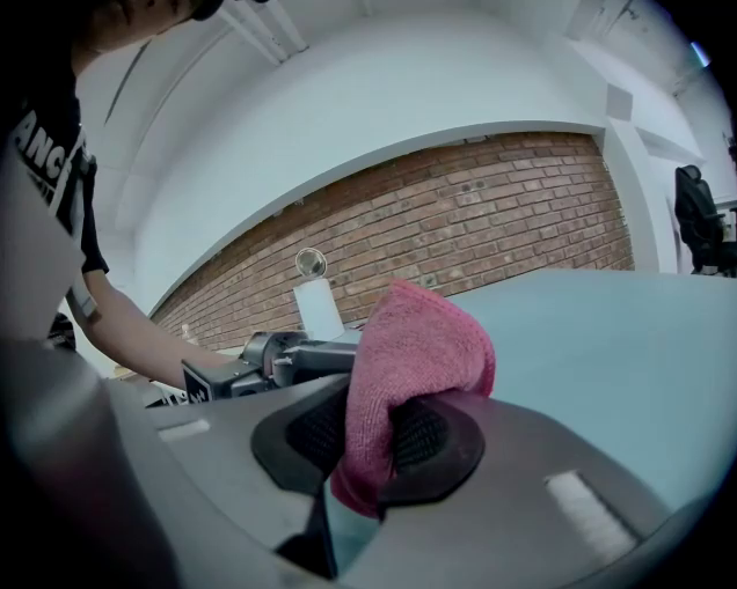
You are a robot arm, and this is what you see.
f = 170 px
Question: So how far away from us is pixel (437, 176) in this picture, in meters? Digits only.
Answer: 0.650

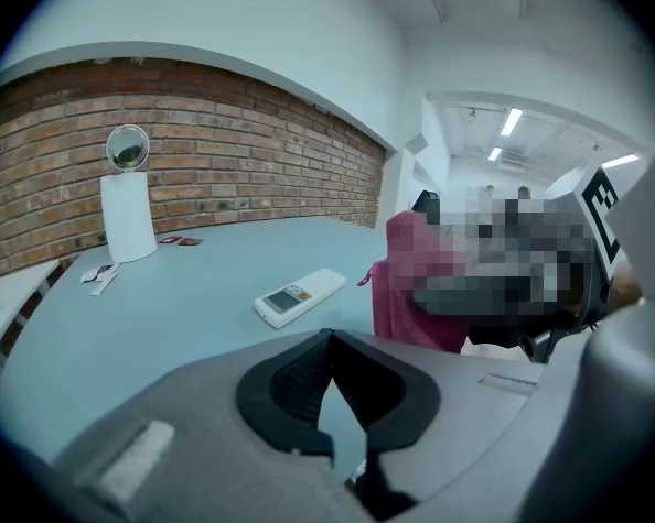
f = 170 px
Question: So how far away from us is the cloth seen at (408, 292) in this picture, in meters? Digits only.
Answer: 0.108

